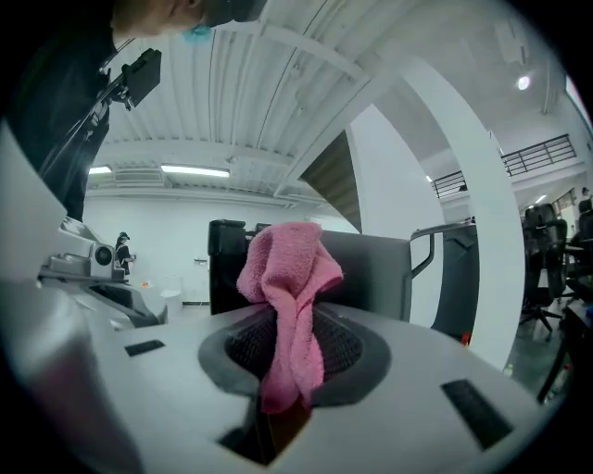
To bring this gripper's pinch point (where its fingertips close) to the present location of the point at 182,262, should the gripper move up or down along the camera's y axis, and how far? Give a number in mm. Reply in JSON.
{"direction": "down", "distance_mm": 602}

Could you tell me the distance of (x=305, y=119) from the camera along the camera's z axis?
1.550 meters

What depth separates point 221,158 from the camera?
7.200ft

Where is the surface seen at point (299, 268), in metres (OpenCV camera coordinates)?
(0.004, 0.023, 0.094)

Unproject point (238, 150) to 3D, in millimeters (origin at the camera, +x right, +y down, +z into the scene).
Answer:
(-887, -1355, 1959)

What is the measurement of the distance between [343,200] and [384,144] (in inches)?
51.61

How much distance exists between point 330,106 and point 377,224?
56.24 inches

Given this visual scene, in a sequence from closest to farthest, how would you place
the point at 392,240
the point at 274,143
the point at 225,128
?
1. the point at 392,240
2. the point at 225,128
3. the point at 274,143

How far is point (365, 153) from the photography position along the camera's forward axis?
1.320 m

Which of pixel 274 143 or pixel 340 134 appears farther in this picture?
pixel 274 143

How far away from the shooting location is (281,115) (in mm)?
1478

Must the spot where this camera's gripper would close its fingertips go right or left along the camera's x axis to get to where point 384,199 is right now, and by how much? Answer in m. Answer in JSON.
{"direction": "right", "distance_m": 0.973}

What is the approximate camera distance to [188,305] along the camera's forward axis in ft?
8.669

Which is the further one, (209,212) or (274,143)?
(209,212)

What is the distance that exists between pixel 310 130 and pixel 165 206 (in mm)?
3607

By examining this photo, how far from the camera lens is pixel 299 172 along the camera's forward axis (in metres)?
2.402

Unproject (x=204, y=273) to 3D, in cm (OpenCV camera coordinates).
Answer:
(-214.6, 93.1, 295.8)

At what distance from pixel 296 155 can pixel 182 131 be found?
6.224 feet

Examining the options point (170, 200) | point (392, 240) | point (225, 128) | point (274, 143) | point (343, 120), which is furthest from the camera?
point (170, 200)

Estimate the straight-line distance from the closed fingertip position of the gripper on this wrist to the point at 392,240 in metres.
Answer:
0.249

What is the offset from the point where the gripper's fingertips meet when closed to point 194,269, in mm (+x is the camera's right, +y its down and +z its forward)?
(-2364, 782, 2758)

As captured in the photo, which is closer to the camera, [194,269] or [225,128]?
[225,128]

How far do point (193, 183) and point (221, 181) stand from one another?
780 mm

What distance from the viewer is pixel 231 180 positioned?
2.965 m

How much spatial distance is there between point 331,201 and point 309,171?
0.800 m

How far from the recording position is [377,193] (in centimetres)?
128.4

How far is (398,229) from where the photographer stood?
140.1 cm
